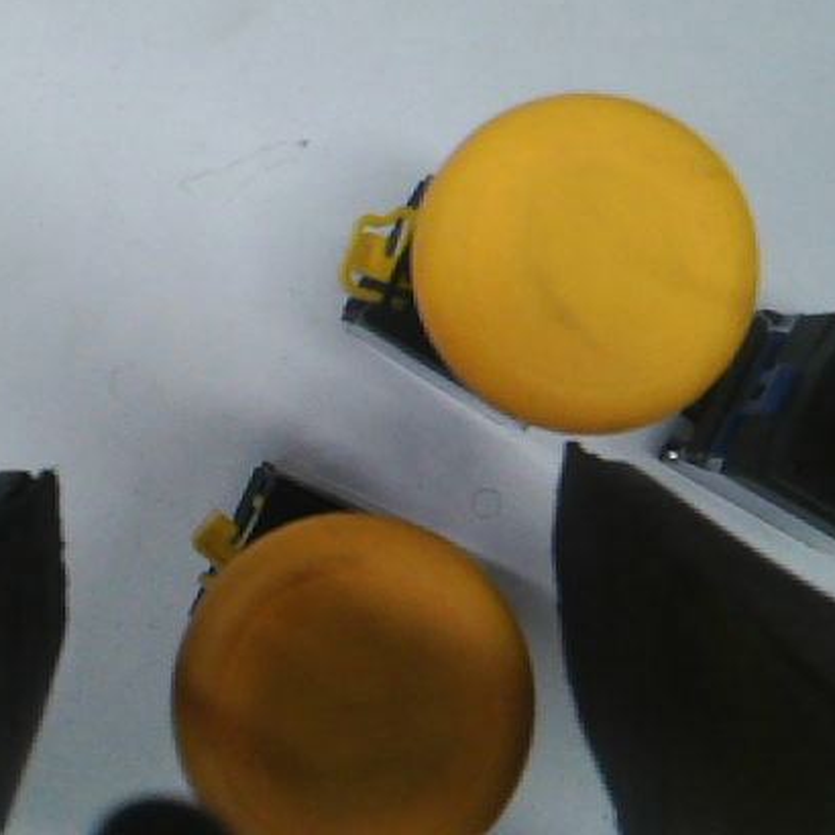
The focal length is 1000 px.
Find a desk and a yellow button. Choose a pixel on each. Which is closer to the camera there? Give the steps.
Desk: at (60, 161), depth: about 18.3 cm
Yellow button: at (355, 685), depth: about 10.4 cm
Depths: 10.4 < 18.3
Closer: yellow button
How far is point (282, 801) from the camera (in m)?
0.103
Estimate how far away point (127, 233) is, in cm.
18.2
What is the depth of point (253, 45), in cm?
18.7
